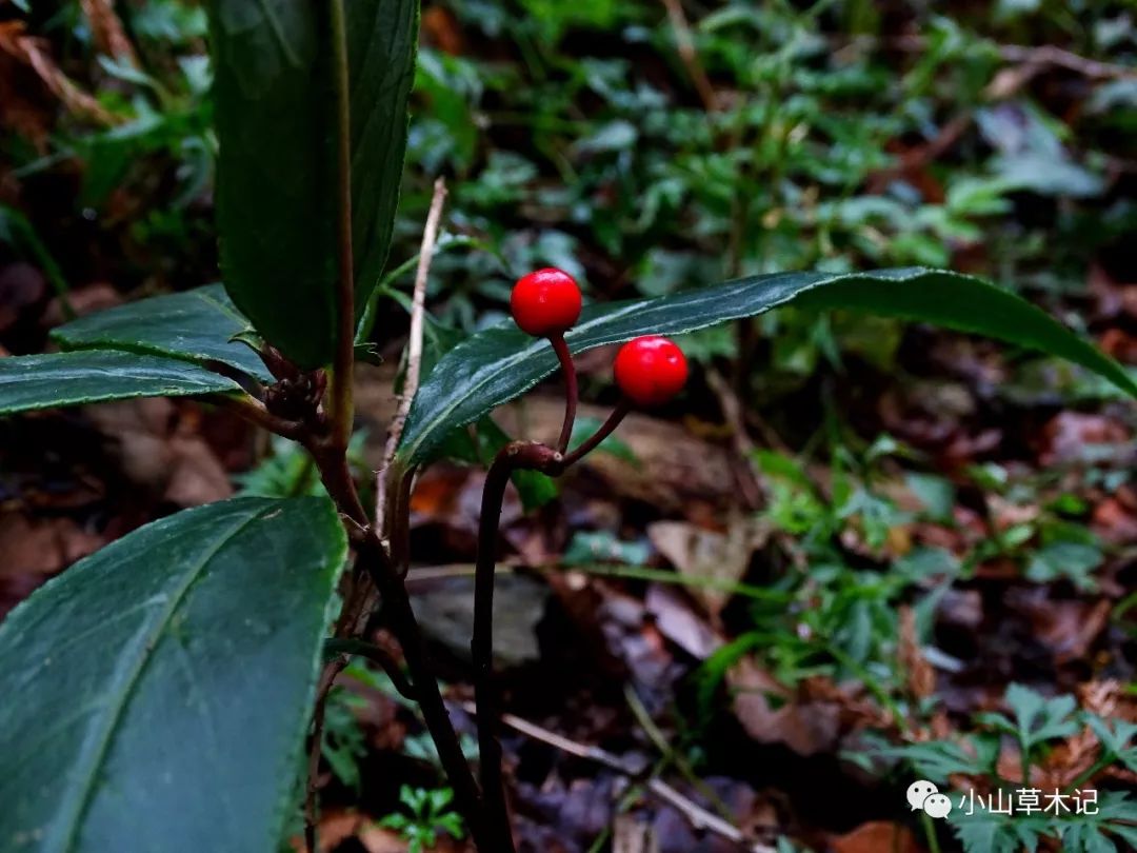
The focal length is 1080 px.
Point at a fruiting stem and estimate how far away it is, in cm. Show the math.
Pixel: (569, 388)
Opposite edges: (563, 335), (567, 449)
Apparent size = √((567 − 563)² + (449 − 335)²) = 114 px
Actual size ≈ 1.1 cm
Depth = focal length × actual size ÷ apparent size = 1080 × 1.1 ÷ 114 = 10.4 cm
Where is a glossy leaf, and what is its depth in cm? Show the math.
Pixel: (170, 330)
Opposite edges: (58, 328), (244, 330)
Apparent size = √((244 − 58)² + (330 − 328)²) = 186 px
Actual size ≈ 2.2 cm
Depth = focal length × actual size ÷ apparent size = 1080 × 2.2 ÷ 186 = 12.8 cm
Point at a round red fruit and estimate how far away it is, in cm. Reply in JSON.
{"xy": [651, 370], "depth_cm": 10.0}
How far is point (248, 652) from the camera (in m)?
0.086
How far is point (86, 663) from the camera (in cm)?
8.8
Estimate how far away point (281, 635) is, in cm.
8.6
